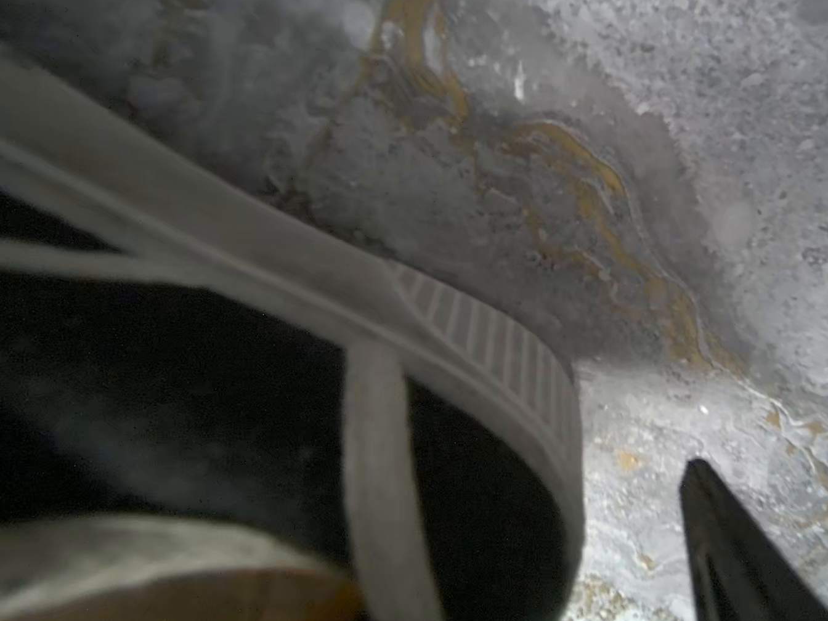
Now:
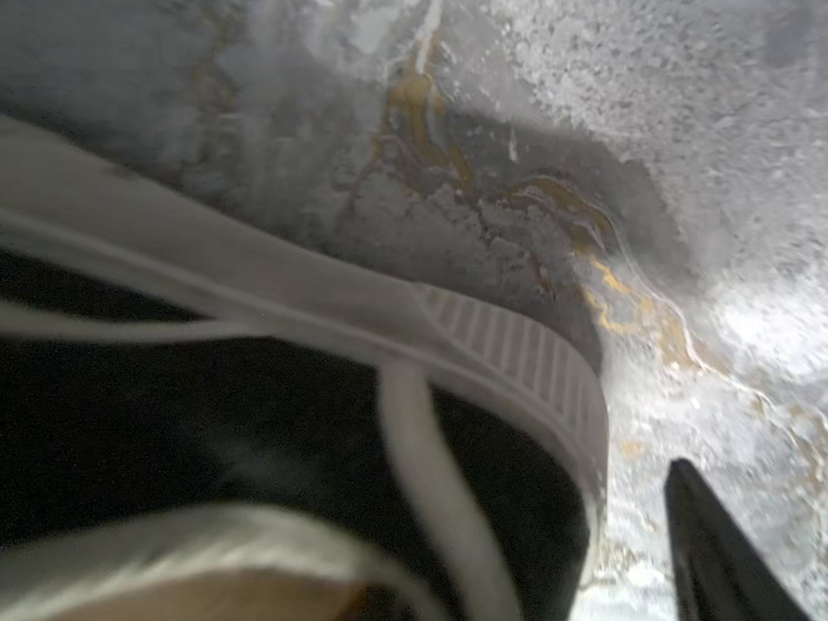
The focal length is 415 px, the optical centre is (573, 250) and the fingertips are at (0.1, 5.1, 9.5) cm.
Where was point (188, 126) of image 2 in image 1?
[145, 20]
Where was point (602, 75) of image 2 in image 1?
[624, 12]
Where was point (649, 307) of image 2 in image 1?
[658, 288]
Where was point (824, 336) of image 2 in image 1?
out of view
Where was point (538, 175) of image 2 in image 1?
[544, 120]
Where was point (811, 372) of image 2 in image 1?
out of view
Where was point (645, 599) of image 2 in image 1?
out of view
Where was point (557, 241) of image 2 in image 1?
[560, 200]
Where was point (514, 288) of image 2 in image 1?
[506, 251]
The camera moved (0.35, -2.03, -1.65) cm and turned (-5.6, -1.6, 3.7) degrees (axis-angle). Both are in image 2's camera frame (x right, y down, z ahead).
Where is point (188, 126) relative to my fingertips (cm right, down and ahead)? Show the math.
In image 1: (145, 20)
Lens distortion: small
With the camera's turn undone = (145, 20) rotated by (5.6, 1.6, -3.7) degrees = (129, 1)
Shift in y = 1 - 126 = -125 px
Pixels from centre = 1 - 250 = -249 px
Depth = (focal length * move down - pixels from centre * move ahead) / shift = (415 * (-2.03) - (-249) * (-1.65)) / (-125) = (-842.45 - 410.85) / (-125) = -1253.3 / (-125) = 10.0 cm
Right of the camera: about -9.3 cm
Down from the camera: about -2.8 cm
Offset = (right, down, depth) - fingertips = (-9.3, -2.8, 10.0) - (0.1, 5.1, 9.5) = (-9.4, -7.9, 0.5) cm
Would the fingertips close on that exact spot? no
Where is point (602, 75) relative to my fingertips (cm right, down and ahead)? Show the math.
In image 1: (624, 12)
Lens distortion: small
With the camera's turn undone = (624, 12) rotated by (5.6, 1.6, -3.7) degrees = (622, -50)
Shift in y = -50 - 75 = -125 px
Pixels from centre = -50 - 250 = -300 px
Depth = (focal length * move down - pixels from centre * move ahead) / shift = (415 * (-2.03) - (-300) * (-1.65)) / (-125) = (-842.45 - 495) / (-125) = -1337.45 / (-125) = 10.7 cm
Right of the camera: about 0.7 cm
Down from the camera: about -4.2 cm
Offset = (right, down, depth) - fingertips = (0.7, -4.2, 10.7) - (0.1, 5.1, 9.5) = (0.6, -9.3, 1.2) cm
Would the fingertips close on that exact spot? no
